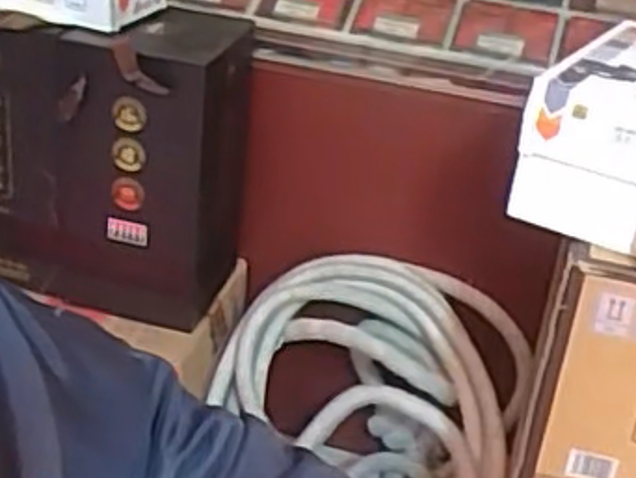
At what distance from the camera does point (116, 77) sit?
1.145 m

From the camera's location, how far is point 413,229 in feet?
4.519

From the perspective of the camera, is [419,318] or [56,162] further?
[419,318]

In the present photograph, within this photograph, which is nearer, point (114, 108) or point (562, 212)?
point (562, 212)

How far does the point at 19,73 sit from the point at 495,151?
57.1 cm

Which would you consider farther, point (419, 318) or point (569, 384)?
point (419, 318)

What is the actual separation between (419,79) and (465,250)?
0.231 m

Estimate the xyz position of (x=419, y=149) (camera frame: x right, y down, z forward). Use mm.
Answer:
(127, -112, 1330)

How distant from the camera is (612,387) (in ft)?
2.985

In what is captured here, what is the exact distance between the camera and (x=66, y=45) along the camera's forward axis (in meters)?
1.151

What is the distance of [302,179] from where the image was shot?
4.578 feet

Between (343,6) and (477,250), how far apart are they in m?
0.352

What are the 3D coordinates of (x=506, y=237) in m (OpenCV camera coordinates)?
(0.237, -0.003, 1.345)

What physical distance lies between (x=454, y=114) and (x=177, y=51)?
35.4 centimetres

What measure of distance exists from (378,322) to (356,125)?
0.256 m

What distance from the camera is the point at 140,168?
1.202 meters

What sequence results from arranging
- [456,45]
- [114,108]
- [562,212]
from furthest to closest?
[456,45], [114,108], [562,212]

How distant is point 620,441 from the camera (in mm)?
936

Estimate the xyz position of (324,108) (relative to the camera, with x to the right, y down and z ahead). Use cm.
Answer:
(0.8, -16.5, 133.8)

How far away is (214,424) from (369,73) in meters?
0.929

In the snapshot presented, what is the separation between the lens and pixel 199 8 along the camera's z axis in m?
1.282

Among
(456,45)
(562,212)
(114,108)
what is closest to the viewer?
(562,212)

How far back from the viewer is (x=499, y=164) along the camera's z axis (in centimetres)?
132.0
